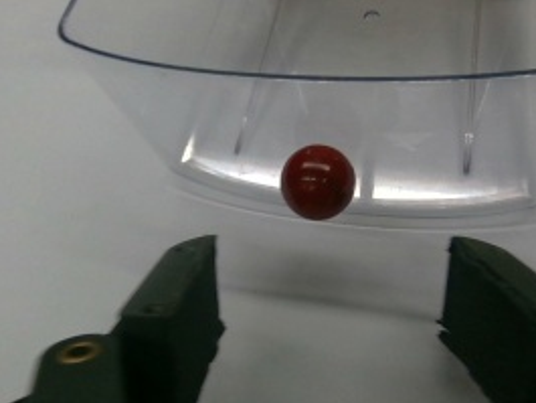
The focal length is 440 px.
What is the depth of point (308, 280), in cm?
12.5
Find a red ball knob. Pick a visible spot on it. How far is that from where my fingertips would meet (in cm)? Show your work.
Where the fingertips would meet: pixel (331, 266), depth ≈ 11.2 cm
Red ball knob: pixel (318, 181), depth ≈ 9.4 cm
Forward = object depth - fingertip depth = 9.4 - 11.2 = -1.8 cm
Right of the fingertips ≈ -0.4 cm
Down from the fingertips ≈ -1.9 cm
Total distance = sqrt(forward^2 + right^2 + down^2) = sqrt((-1.8)^2 + (-0.4)^2 + (-1.9)^2) = 2.6 cm
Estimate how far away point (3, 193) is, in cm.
16.4
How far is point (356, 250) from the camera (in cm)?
12.8
